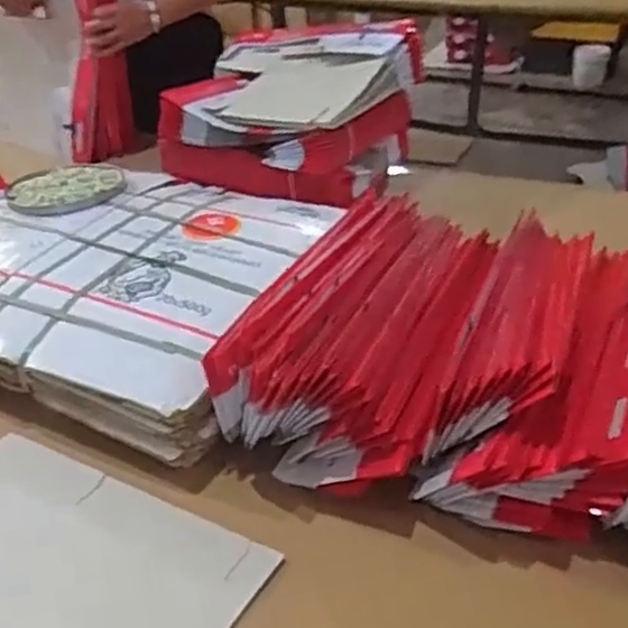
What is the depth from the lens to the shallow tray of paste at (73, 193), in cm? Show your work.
Opposite edges: (7, 202), (125, 177)
True size across the line of sight ~ 17.3 cm
Apparent size = sqrt((125 - 7)**2 + (202 - 177)**2) = 121 px
Focal length ~ 770 px
Depth = focal length * true size / apparent size = 770 * 17.3 / 121 = 110.1 cm
